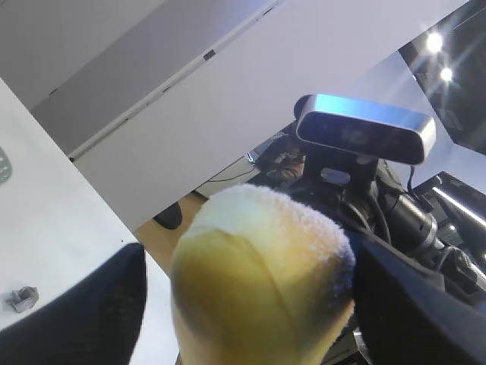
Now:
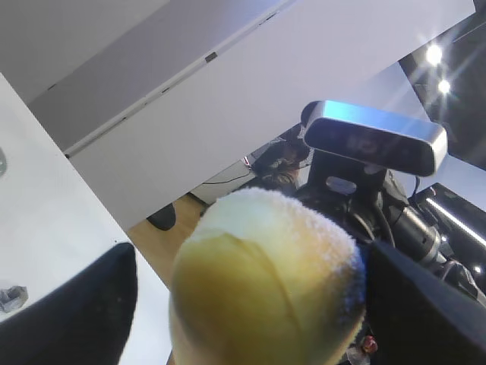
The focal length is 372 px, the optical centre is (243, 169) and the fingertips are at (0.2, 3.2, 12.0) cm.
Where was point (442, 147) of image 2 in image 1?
[430, 135]
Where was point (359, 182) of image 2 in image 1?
[352, 172]
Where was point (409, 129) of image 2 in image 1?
[397, 119]
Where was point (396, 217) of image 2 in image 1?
[391, 205]
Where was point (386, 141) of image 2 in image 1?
[376, 131]
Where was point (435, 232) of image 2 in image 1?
[432, 218]
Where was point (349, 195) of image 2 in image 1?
[343, 186]
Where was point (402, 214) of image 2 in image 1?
[398, 202]
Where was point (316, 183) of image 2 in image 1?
[310, 176]
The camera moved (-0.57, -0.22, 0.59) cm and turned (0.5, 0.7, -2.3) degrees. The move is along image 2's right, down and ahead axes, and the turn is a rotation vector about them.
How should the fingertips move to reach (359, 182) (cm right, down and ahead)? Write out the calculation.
Same point in image 1: (352, 172)
Lens distortion: small
With the camera's turn undone = (352, 172) rotated by (-0.5, -0.7, 2.3) degrees = (347, 179)
Parallax in x = 347 − 359 = -12 px
Pixels from centre = 347 − 243 = 104 px
Depth = (focal length × move right − pixels from centre × move ahead) ÷ parallax = (372 × (-0.57) − 104 × 0.59) ÷ (-12) = (-212.04 − 61.36) ÷ (-12) = -273.4 ÷ (-12) = 22.8 cm
Right of the camera = (x − centre x) × depth ÷ focal length = (359 − 243) × 22.8 ÷ 372 = 7.1 cm
Down from the camera = (y − centre y) × depth ÷ focal length = (182 − 169) × 22.8 ÷ 372 = 0.8 cm
From the fingertips = (right, down, depth) − fingertips = (7.1, 0.8, 22.8) − (0.2, 3.2, 12.0) = (6.9, -2.4, 10.8) cm
Between the fingers? no
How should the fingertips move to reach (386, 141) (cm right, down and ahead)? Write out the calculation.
Same point in image 1: (376, 131)
Lens distortion: small
With the camera's turn undone = (376, 131) rotated by (-0.5, -0.7, 2.3) degrees = (372, 140)
Parallax in x = 372 − 386 = -14 px
Pixels from centre = 372 − 243 = 129 px
Depth = (focal length × move right − pixels from centre × move ahead) ÷ parallax = (372 × (-0.57) − 129 × 0.59) ÷ (-14) = (-212.04 − 76.11) ÷ (-14) = -288.15 ÷ (-14) = 20.6 cm
Right of the camera = (x − centre x) × depth ÷ focal length = (386 − 243) × 20.6 ÷ 372 = 7.9 cm
Down from the camera = (y − centre y) × depth ÷ focal length = (141 − 169) × 20.6 ÷ 372 = -1.6 cm
From the fingertips = (right, down, depth) − fingertips = (7.9, -1.6, 20.6) − (0.2, 3.2, 12.0) = (7.7, -4.8, 8.6) cm
Between the fingers? no
